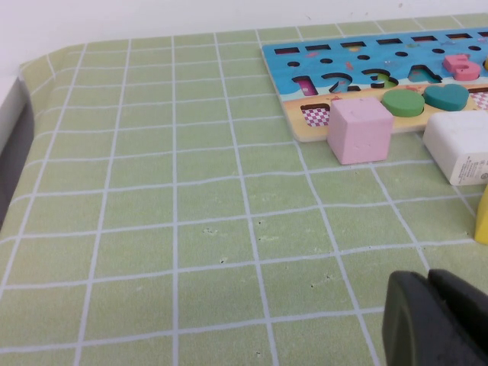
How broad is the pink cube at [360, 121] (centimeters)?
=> 4.7 cm
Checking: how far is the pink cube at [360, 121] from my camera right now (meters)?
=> 0.325 m
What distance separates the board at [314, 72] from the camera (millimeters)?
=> 456 mm
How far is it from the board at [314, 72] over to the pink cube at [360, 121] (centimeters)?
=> 14.7 cm
